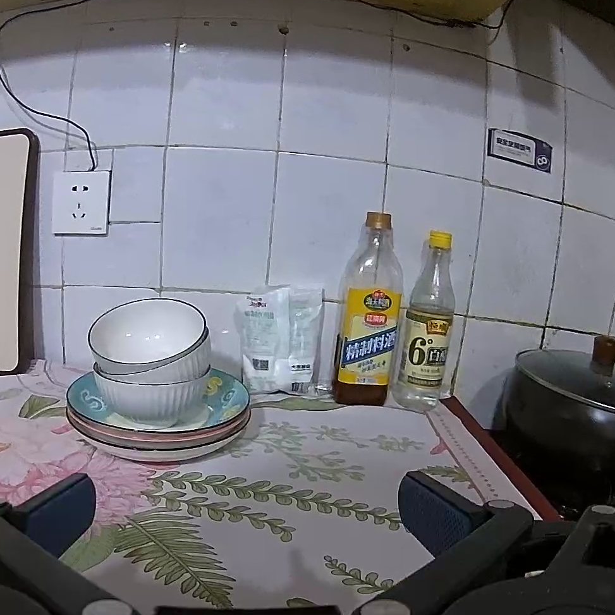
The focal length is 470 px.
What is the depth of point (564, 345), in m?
0.664
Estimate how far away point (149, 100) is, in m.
0.572
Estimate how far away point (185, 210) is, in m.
0.624
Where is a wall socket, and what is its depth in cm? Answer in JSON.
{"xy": [79, 193], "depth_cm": 61.1}
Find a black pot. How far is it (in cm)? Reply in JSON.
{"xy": [581, 407], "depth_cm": 42.6}
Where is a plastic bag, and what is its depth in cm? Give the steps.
Pixel: (279, 322)
Opposite edges: (275, 391), (281, 287)
Apparent size = √((281 − 275)² + (391 − 287)²) = 104 px
True size ≈ 14.2 cm
Depth = focal length × true size ÷ apparent size = 470 × 14.2 ÷ 104 = 64.2 cm
